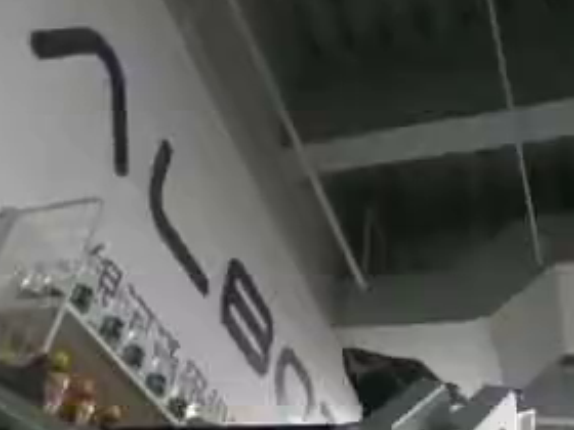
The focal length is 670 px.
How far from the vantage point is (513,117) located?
169.7 centimetres

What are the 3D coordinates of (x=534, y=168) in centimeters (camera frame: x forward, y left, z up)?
(201.3, -66.4, 13.1)

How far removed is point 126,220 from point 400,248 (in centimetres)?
121.5

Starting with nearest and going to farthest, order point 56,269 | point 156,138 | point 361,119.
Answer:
point 56,269
point 156,138
point 361,119

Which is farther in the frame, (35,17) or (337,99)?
(337,99)

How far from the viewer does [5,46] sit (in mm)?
958

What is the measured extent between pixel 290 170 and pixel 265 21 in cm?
41.6

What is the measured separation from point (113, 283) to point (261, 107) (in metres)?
0.790

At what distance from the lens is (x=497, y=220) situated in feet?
7.213

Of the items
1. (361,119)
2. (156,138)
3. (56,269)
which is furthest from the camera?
(361,119)

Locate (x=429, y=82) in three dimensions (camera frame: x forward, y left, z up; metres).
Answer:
(1.816, -0.355, 0.342)

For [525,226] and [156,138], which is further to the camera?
[525,226]

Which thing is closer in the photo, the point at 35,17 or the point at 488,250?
the point at 35,17

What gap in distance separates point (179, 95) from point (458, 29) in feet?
2.734

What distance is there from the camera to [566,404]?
7.418 ft

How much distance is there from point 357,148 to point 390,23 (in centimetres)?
35.0

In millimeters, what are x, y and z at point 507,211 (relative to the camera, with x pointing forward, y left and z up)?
(2164, -639, 12)

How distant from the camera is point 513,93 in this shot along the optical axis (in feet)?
5.591

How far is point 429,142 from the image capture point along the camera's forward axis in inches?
70.38

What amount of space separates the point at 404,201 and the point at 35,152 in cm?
142.2

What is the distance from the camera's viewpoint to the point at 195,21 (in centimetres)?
151.9

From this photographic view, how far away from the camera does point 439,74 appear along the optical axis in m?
1.820

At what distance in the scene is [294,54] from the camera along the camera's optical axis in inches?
75.12
